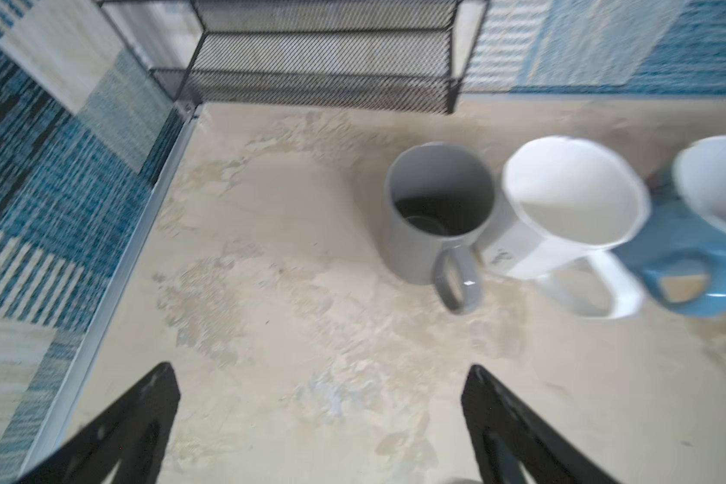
The white mug at pixel x=573, y=198 sits 24.0 cm from the gripper's fingertips.
With the gripper as reference, the handle at pixel x=458, y=252 sits to the right.
Measured sideways from the fingers, the position of the grey mug at pixel x=438, y=180 is 10.1 cm right.
The remaining forward travel before the fingers are even with the grey mug at pixel x=438, y=180 is 18.3 cm.
The handle at pixel x=458, y=252 appears at a camera distance of 19.8 cm.
